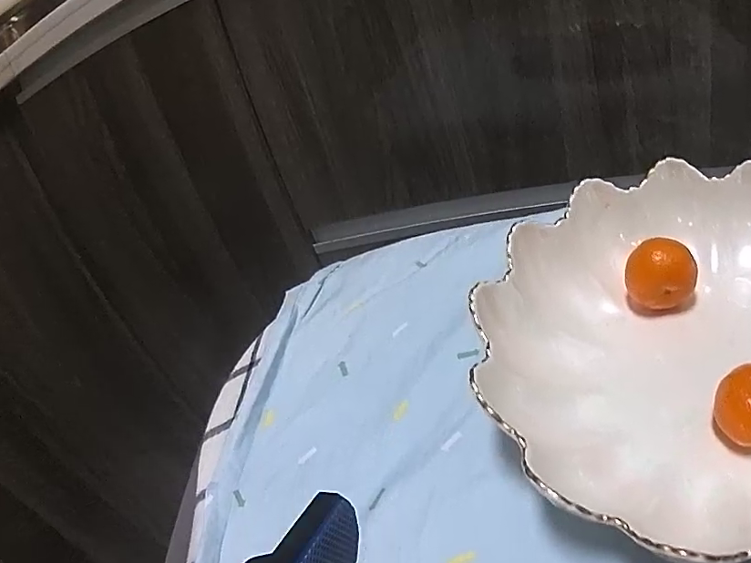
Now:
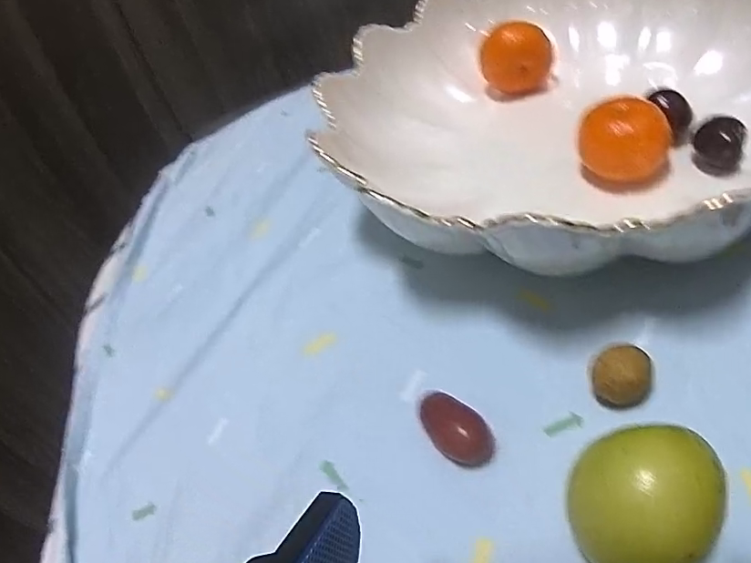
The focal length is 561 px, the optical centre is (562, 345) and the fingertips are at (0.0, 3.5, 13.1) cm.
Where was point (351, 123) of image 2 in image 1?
[501, 341]
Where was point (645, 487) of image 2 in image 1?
out of view
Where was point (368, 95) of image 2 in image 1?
[517, 304]
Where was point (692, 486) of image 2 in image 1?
out of view
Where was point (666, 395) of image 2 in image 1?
out of view
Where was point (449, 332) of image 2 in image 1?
out of view
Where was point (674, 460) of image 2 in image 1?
out of view
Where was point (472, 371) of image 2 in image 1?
out of view
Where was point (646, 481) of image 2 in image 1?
out of view
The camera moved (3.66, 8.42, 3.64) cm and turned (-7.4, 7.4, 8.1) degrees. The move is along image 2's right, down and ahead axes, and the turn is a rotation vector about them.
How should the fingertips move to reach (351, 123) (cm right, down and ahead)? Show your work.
Same point in image 1: (501, 341)
Lens distortion: too large to triangulate
Depth by eye ≈ 26.2 cm
Right of the camera ≈ -11.0 cm
Down from the camera ≈ -11.6 cm
Offset = (right, down, depth) - fingertips = (-11.0, -11.6, 26.2) - (0.0, 3.5, 13.1) = (-11.0, -15.1, 13.1) cm
If I closed now, would that point be between the fingertips? no
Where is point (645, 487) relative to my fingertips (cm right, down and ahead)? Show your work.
Same point in image 1: out of view, so can't triangulate
Depth by eye ≈ 14.6 cm
Right of the camera = (x - centre x) * depth / focal length = (645 - 562) * 14.6 / 561 = 2.2 cm
Down from the camera = (y - centre y) * depth / focal length = (487 - 345) * 14.6 / 561 = 3.7 cm
Offset = (right, down, depth) - fingertips = (2.2, 3.7, 14.6) - (0.0, 3.5, 13.1) = (2.2, 0.2, 1.5) cm
If I closed now, would that point be between the fingertips? maybe
